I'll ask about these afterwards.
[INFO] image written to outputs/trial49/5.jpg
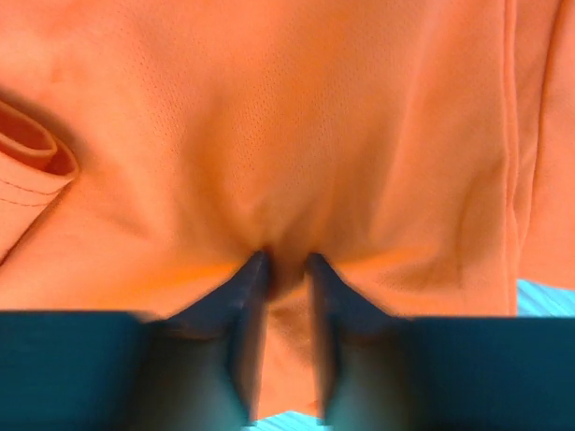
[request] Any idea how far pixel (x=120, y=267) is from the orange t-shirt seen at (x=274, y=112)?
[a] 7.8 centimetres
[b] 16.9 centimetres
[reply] a
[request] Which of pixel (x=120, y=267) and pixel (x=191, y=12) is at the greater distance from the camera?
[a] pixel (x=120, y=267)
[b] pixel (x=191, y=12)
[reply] a
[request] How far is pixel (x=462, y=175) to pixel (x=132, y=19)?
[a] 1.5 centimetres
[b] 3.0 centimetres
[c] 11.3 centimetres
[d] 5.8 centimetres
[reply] c
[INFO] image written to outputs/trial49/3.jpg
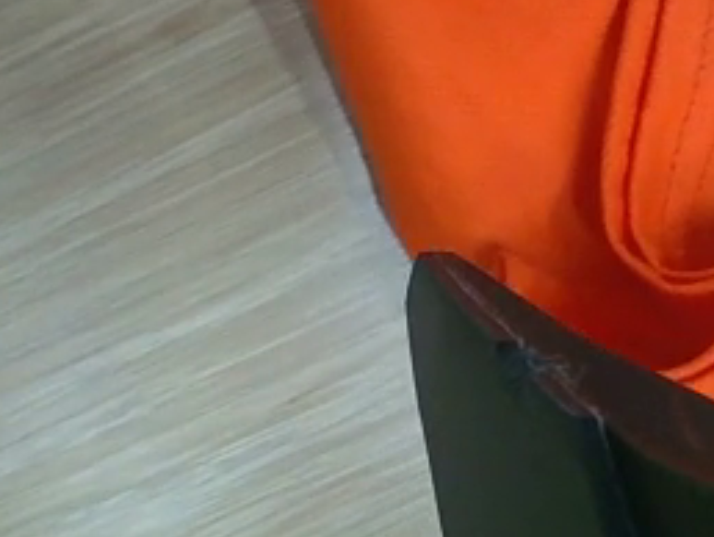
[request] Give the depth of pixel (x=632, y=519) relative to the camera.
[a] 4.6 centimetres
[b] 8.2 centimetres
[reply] b
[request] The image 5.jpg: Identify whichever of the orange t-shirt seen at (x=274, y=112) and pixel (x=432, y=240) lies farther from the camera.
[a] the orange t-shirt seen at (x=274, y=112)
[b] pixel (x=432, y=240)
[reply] b
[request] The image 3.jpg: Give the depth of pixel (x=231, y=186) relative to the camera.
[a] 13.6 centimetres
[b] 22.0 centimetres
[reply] b
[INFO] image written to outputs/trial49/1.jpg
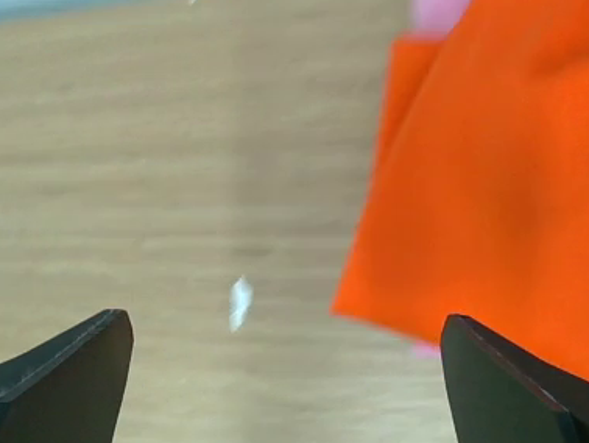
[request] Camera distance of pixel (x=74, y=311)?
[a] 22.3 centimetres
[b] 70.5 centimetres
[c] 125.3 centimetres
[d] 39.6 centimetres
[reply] d
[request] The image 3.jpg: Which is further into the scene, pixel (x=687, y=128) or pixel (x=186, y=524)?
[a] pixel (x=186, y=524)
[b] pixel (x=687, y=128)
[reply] a
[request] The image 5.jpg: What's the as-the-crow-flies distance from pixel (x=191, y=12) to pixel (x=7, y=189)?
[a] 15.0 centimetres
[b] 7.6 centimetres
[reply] b
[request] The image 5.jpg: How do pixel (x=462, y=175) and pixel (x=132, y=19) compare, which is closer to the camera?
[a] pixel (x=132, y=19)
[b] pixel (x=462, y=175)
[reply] a
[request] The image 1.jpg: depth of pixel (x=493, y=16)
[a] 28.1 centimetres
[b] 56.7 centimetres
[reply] a
